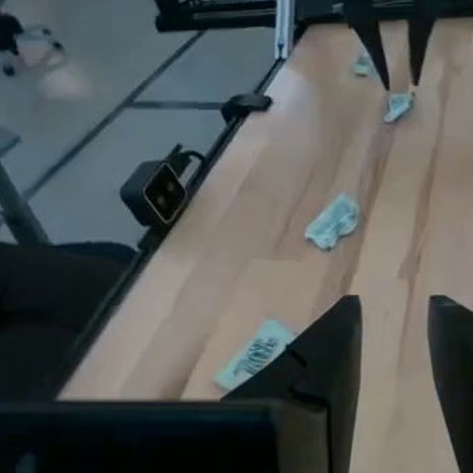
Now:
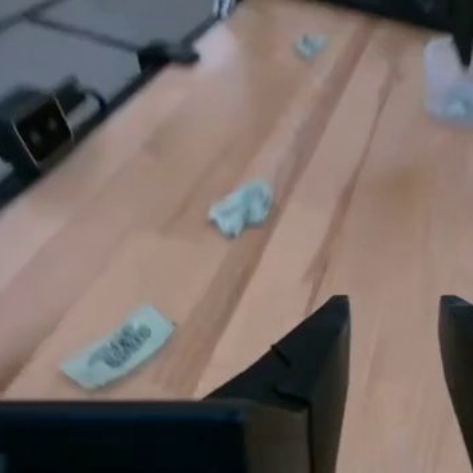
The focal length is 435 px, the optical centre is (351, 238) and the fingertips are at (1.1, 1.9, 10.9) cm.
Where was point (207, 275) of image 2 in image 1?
[314, 286]
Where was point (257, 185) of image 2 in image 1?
[343, 200]
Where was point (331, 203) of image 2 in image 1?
[413, 202]
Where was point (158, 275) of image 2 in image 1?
[275, 293]
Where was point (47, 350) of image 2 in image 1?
[202, 366]
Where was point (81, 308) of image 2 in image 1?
[220, 330]
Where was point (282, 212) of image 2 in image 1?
[368, 220]
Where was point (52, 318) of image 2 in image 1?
[202, 340]
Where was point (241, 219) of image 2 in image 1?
[334, 232]
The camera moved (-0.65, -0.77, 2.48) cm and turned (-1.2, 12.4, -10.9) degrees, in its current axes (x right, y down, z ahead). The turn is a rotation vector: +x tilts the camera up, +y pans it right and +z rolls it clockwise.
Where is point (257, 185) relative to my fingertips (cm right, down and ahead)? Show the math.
Match in image 1: (343, 200)
Lens distortion: small
With the camera's turn undone = (343, 200) rotated by (1.2, -12.4, 10.9) degrees = (256, 180)
Disparity in y = 180 − 185 = -5 px, too small to triangulate
Depth by eye ≈ 34.5 cm
Right of the camera = (x − centre x) × depth ÷ focal length = (257 − 351) × 34.5 ÷ 435 = -7.5 cm
Down from the camera = (y − centre y) × depth ÷ focal length = (185 − 238) × 34.5 ÷ 435 = -4.2 cm
From the fingertips = (right, down, depth) − fingertips = (-7.5, -4.2, 34.5) − (1.1, 1.9, 10.9) = (-8.6, -6.1, 23.6) cm
Is that point where the fingertips would close? no
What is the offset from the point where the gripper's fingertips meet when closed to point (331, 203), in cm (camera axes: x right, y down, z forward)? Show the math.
Match in image 1: (413, 202)
Lens distortion: small
With the camera's turn undone = (413, 202) rotated by (1.2, -12.4, 10.9) degrees = (325, 197)
Disparity in x = 325 − 331 = -6 px, too small to triangulate
Depth by eye ≈ 35.5 cm
Right of the camera = (x − centre x) × depth ÷ focal length = (331 − 351) × 35.5 ÷ 435 = -1.6 cm
Down from the camera = (y − centre y) × depth ÷ focal length = (203 − 238) × 35.5 ÷ 435 = -2.9 cm
From the fingertips = (right, down, depth) − fingertips = (-1.6, -2.9, 35.5) − (1.1, 1.9, 10.9) = (-2.7, -4.8, 24.6) cm
Is that point where the fingertips would close? no
